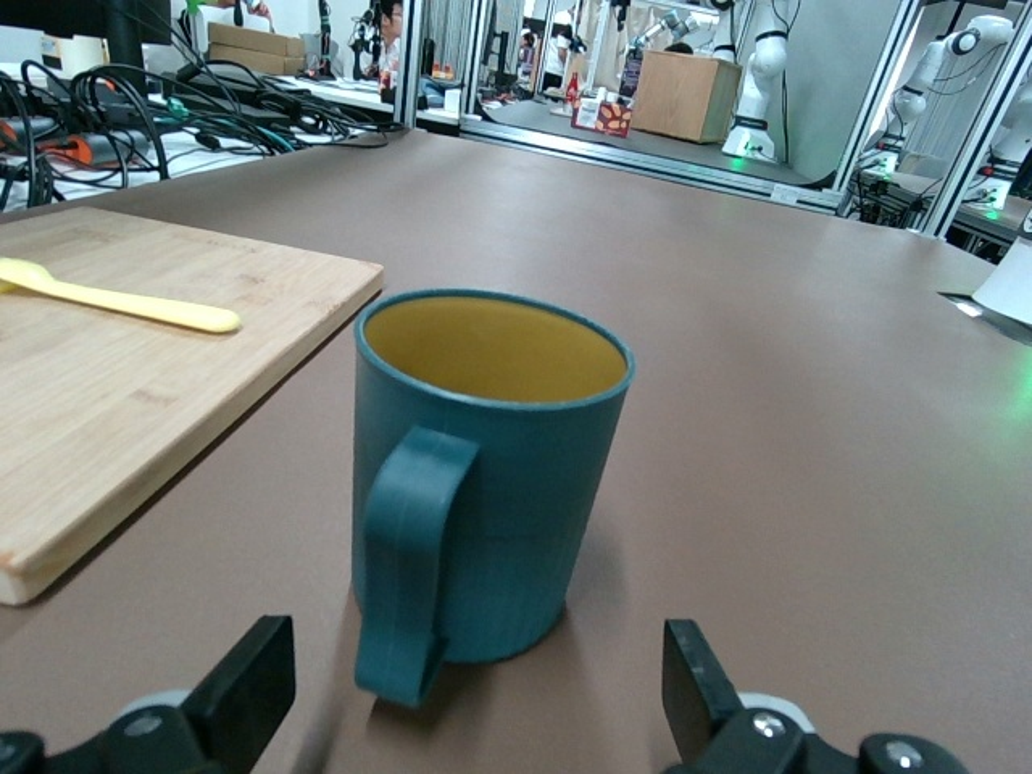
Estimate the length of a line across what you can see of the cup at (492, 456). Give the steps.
Physical size: about 11.9 cm
Opposite edges: (490, 659), (495, 292)
Size in pixels = sqrt((495 - 490)^2 + (659 - 292)^2) = 367 px
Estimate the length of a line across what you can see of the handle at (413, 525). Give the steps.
Physical size: about 6.7 cm
Opposite edges: (386, 697), (429, 431)
Size in pixels = sqrt((429 - 386)^2 + (697 - 431)^2) = 269 px
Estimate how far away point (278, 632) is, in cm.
14.0
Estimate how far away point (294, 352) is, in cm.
33.4
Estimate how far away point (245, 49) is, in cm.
214.5
